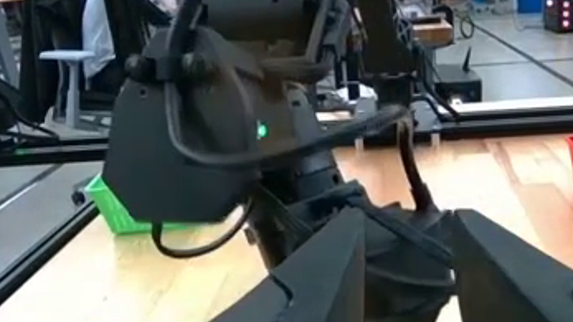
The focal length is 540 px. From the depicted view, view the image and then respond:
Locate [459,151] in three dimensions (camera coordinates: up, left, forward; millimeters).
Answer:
(13, -230, 688)

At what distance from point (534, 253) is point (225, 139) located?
0.521 feet

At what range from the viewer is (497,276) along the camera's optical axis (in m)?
0.07

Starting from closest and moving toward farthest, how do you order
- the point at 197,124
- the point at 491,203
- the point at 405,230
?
the point at 197,124 → the point at 405,230 → the point at 491,203

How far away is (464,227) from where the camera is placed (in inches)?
3.59

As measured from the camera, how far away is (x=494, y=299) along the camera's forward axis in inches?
2.99

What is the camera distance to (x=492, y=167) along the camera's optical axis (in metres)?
0.62

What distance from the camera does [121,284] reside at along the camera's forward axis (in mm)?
497

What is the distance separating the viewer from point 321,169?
27.7 cm

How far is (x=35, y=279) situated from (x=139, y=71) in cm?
36.6

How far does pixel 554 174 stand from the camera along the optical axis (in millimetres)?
584

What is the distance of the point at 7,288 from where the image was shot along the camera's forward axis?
0.52 metres

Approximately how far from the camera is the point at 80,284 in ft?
1.65

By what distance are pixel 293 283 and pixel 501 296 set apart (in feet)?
0.10

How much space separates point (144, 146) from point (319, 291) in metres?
0.17

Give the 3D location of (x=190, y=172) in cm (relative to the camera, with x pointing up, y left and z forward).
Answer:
(-0.4, 3.7, 22.1)

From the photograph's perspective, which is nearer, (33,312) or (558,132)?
(33,312)

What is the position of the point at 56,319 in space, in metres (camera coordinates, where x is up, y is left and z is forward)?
(-0.125, 0.179, 0.460)

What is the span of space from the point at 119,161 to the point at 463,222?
0.17 meters

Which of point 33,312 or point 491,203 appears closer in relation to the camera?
point 33,312

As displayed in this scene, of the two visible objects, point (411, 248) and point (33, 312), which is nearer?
point (411, 248)

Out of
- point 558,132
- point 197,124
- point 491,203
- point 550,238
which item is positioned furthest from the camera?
point 558,132
